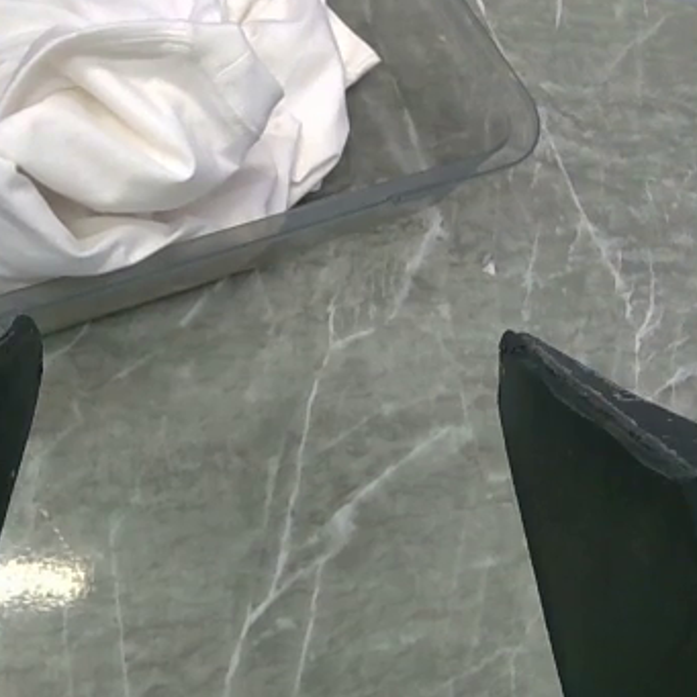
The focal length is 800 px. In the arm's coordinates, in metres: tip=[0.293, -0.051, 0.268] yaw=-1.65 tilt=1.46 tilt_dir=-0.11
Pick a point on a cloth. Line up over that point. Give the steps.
Cloth: at (129, 95)
Going straight down, the gripper lands at: (136, 588)
Offset right in the picture: about -0.035 m
Offset up in the picture: about 0.167 m
Picture right, in the arm's axes = (cos(yaw), sin(yaw)) = (cos(-1.65), sin(-1.65)) = (-0.079, -0.997)
Picture up, in the arm's axes = (-sin(yaw), cos(yaw)) = (0.997, -0.079)
Move = offset right * picture right + offset up * picture up = -0.035 * (-0.079, -0.997) + 0.167 * (0.997, -0.079) = (0.169, 0.022) m
Target = tip + move = (0.293, -0.051) + (0.169, 0.022) = (0.462, -0.029) m
Distance to move = sqrt(0.169^2 + 0.022^2) = 0.170 m
Lined up already (within 0.02 m)? 0.170 >= 0.02, so no
